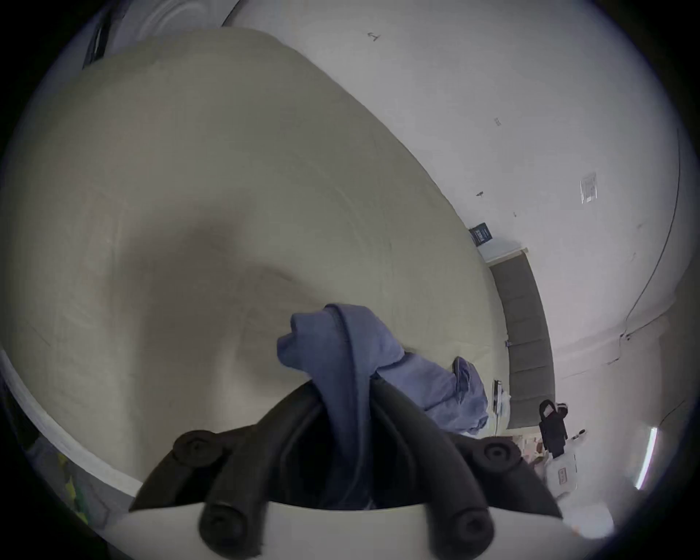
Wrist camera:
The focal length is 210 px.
Compare point (198,390) with point (457,339): which one is closer to the camera?
Answer: Point (198,390), it seems.
Depth-wise, which is further back, point (425,319) or point (379,131)?
Answer: Point (379,131) is the more distant one.
how far away is point (197,148) from the camera in this shot
Answer: 0.184 m from the camera.
which of point (259,113) and point (510,261) does the camera see from farther away
Answer: My answer is point (510,261).
